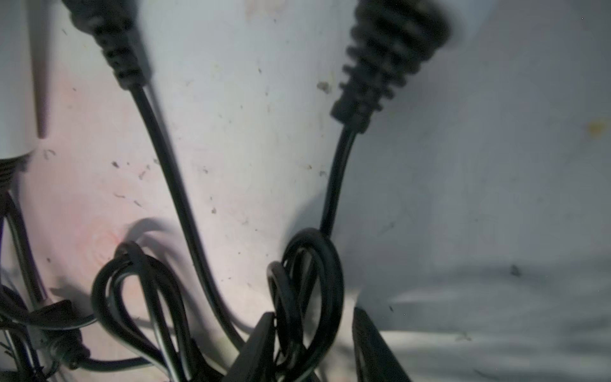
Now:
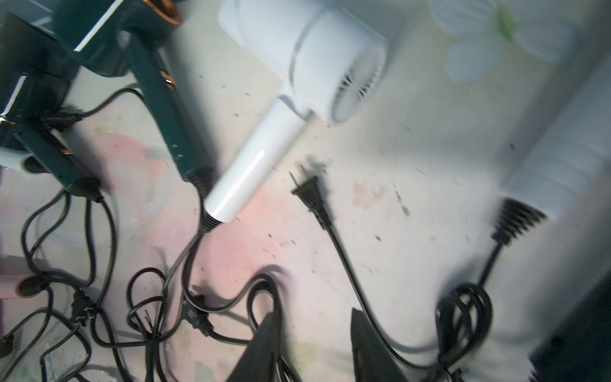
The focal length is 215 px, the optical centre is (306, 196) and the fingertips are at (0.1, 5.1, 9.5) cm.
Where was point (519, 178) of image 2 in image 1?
out of view
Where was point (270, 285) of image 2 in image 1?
[135, 260]
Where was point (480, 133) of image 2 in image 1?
out of view
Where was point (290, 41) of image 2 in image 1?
out of view
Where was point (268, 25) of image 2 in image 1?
out of view
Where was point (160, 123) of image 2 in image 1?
out of view
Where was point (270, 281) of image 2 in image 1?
[136, 254]
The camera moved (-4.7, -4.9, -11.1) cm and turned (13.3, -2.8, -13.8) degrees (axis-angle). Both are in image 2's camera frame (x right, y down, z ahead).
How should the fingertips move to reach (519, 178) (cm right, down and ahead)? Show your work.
In image 1: out of view, so can't triangulate
Depth by eye ≈ 14.6 cm
Right of the camera = (x - centre x) × depth / focal length = (519 - 306) × 14.6 / 215 = 14.5 cm
Down from the camera = (y - centre y) × depth / focal length = (178 - 196) × 14.6 / 215 = -1.2 cm
Offset = (right, down, depth) - fingertips = (14.5, -1.2, 14.6) - (0.1, 5.1, 9.5) = (14.4, -6.3, 5.1) cm
Between the fingers? no
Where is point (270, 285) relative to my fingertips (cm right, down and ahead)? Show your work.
In image 1: (135, 260)
Lens distortion: small
Corrected for the turn = (135, 260) rotated by (-13.3, 2.8, 13.8) degrees = (123, 270)
Shift in x = 123 - 270 = -147 px
Pixels from centre = 123 - 306 = -183 px
Depth = (focal length × move right - pixels from centre × move ahead) / shift = (215 × (-4.7) - (-183) × (-11.1)) / (-147) = (-1010.5 - 2031.3) / (-147) = -3041.8 / (-147) = 20.7 cm
Right of the camera ≈ -3.5 cm
Down from the camera ≈ 8.0 cm
Offset = (right, down, depth) - fingertips = (-3.5, 8.0, 20.7) - (0.1, 5.1, 9.5) = (-3.6, 2.9, 11.2) cm
Between the fingers? no
